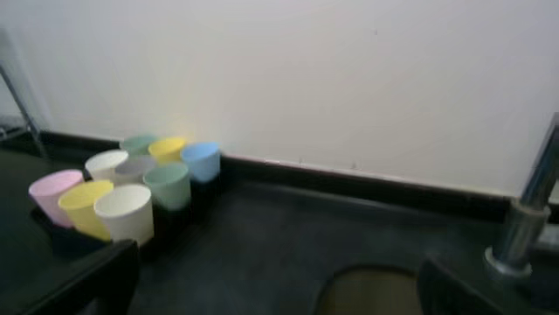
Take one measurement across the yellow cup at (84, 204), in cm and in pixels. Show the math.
Actual span ≈ 8.2 cm
Opposite edges: (83, 232), (86, 182)
Span in the image = sqrt((86 - 83)^2 + (232 - 182)^2) = 50 px
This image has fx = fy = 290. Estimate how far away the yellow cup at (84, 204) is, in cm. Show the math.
Distance = focal length * actual span / span in the image = 290 * 8.2 / 50 = 47.6 cm
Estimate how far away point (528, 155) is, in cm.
40.4
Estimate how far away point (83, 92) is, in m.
0.730
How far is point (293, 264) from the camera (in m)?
0.401
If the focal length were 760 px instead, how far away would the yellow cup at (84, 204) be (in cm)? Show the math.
Distance = focal length * actual span / span in the image = 760 * 8.2 / 50 = 124.6 cm
